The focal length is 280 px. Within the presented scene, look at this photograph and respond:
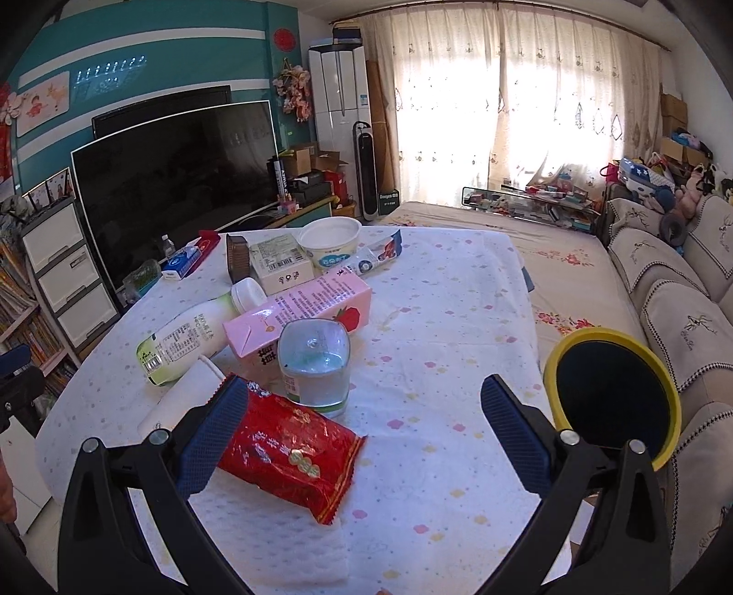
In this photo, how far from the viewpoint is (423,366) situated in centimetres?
24.4

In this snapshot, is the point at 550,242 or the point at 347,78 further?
the point at 347,78

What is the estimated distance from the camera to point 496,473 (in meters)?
0.154

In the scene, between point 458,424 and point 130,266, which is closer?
point 458,424

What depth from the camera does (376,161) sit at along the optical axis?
2457 mm

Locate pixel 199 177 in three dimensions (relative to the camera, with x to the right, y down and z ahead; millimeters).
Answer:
(-1033, -767, 1431)

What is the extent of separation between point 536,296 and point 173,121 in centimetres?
218.0

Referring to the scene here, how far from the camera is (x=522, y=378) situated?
21.6cm

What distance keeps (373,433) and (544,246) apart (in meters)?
1.890

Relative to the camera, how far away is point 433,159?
2486mm

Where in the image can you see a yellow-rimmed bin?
[614,394]

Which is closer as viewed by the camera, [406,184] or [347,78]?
[347,78]

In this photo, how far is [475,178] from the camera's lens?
7.887 ft

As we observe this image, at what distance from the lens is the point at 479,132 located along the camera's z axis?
214.3 cm

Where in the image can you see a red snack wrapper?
(293, 453)

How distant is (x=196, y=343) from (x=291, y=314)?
9.3 centimetres

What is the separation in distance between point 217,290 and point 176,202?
1.431 meters

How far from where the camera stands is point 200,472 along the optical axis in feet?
0.204

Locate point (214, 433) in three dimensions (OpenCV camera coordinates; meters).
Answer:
(-0.049, 0.044, 0.076)
